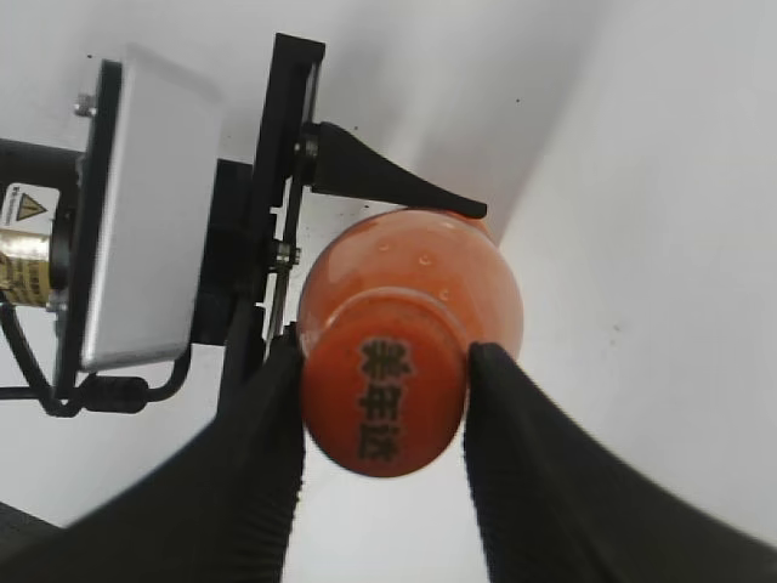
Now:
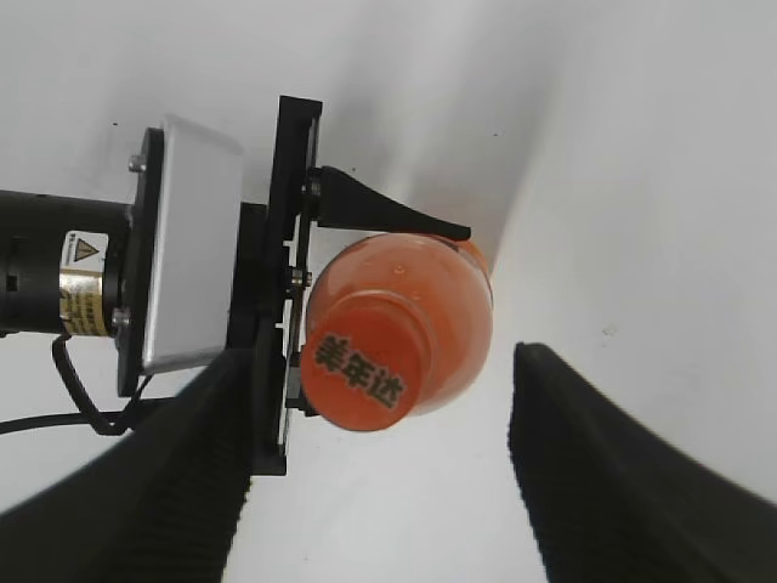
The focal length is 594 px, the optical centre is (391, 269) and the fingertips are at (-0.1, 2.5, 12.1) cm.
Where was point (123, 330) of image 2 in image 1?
[60, 316]
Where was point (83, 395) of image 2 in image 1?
[33, 366]
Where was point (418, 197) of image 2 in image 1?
[425, 163]
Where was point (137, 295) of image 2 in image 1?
[77, 276]
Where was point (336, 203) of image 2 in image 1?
[336, 167]
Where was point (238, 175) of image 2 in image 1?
[215, 128]
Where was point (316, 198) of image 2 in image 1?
[311, 159]
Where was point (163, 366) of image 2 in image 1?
[107, 364]
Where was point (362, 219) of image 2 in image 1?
[366, 188]
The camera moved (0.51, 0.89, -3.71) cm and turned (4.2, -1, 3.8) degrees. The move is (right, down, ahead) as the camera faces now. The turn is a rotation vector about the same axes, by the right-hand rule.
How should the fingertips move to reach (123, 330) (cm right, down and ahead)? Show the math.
Same point in image 1: (60, 316)
Lens distortion: small
Without the rotation = (60, 316) rotated by (-4.2, 1, -3.8) degrees = (76, 381)
Disparity in y = 381 - 330 = 51 px
Pixels from centre = 381 - 269 = 112 px
Depth = (focal length * move down - pixels from centre * move ahead) / disparity = (594 * 0.89 - 112 * (-3.71)) / 51 = (528.66 - (-415.52)) / 51 = 944.18 / 51 = 18.5 cm
Right of the camera = (x - centre x) * depth / focal length = (123 - 391) * 18.5 / 594 = -8.3 cm
Down from the camera = (y - centre y) * depth / focal length = (330 - 269) * 18.5 / 594 = 1.9 cm
Offset = (right, down, depth) - fingertips = (-8.3, 1.9, 18.5) - (-0.1, 2.5, 12.1) = (-8.2, -0.6, 6.4) cm
Between the fingers? no
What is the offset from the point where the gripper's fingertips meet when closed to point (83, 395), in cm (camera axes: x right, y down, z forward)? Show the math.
Same point in image 1: (33, 366)
Lens distortion: small
Without the rotation = (33, 366) rotated by (-4.2, 1, -3.8) degrees = (50, 434)
Disparity in y = 434 - 395 = 39 px
Pixels from centre = 434 - 269 = 165 px
Depth = (focal length * move down - pixels from centre * move ahead) / disparity = (594 * 0.89 - 165 * (-3.71)) / 39 = (528.66 - (-612.15)) / 39 = 1140.81 / 39 = 29.3 cm
Right of the camera: about -15.1 cm
Down from the camera: about 6.1 cm
Offset = (right, down, depth) - fingertips = (-15.1, 6.1, 29.3) - (-0.1, 2.5, 12.1) = (-15.0, 3.6, 17.2) cm
Between the fingers? no
